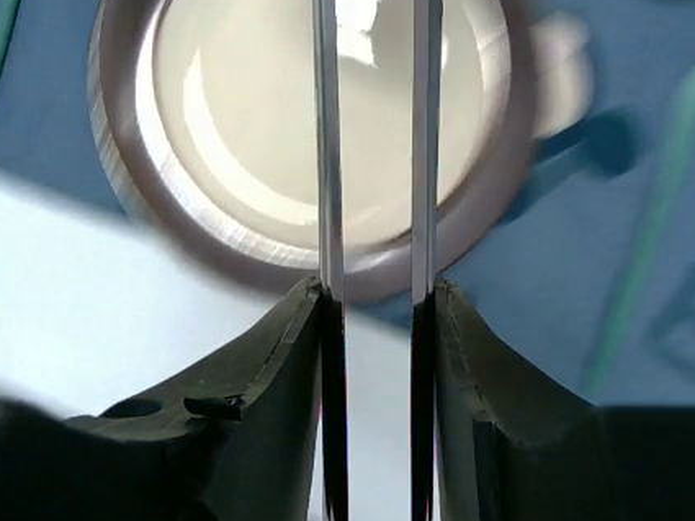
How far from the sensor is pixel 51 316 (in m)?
0.39

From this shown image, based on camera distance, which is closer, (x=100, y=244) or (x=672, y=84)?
(x=672, y=84)

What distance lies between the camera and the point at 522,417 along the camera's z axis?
0.07 metres

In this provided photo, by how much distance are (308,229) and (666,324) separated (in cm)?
19.7

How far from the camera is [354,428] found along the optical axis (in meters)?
0.37

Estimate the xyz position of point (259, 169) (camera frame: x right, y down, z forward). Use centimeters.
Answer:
(-4.6, -4.8, 33.9)

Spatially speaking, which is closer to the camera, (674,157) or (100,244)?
(674,157)

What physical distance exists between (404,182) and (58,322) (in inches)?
8.55

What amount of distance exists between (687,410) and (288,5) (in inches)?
12.72

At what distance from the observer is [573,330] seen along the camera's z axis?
0.34 metres

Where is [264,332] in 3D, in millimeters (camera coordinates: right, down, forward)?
(-14, 12, 110)

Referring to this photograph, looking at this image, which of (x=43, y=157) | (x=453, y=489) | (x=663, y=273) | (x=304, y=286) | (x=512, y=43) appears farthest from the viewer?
(x=43, y=157)

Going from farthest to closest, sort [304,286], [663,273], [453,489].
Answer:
[663,273]
[304,286]
[453,489]

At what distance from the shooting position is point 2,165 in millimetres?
372

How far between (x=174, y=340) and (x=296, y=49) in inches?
6.94

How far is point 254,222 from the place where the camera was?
34.1 centimetres

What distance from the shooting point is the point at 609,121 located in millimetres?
313

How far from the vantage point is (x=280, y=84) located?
12.98 inches

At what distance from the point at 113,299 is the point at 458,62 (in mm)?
232

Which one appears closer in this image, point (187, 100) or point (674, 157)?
point (674, 157)

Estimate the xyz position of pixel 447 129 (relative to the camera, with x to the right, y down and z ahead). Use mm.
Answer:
(50, -66, 317)

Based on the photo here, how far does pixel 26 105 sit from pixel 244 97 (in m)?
0.13

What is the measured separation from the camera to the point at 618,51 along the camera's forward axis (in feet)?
1.00
